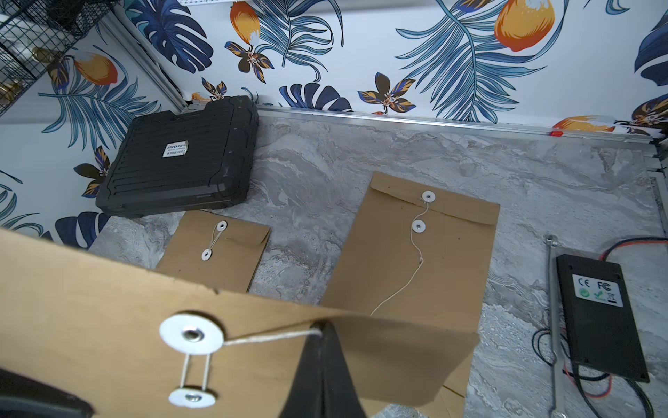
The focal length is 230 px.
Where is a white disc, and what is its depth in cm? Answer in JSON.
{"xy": [189, 333], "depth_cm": 9.6}
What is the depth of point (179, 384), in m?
0.12
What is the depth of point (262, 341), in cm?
9.7
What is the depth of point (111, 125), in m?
0.65
